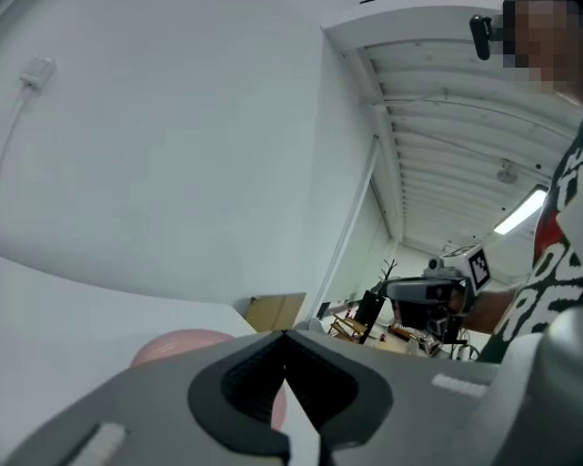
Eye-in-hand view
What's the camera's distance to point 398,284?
207 mm
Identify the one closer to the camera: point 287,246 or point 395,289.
point 395,289
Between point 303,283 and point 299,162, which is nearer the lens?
point 299,162
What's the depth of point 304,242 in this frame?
1095 mm
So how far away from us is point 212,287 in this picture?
662 mm
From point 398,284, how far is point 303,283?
1068 mm
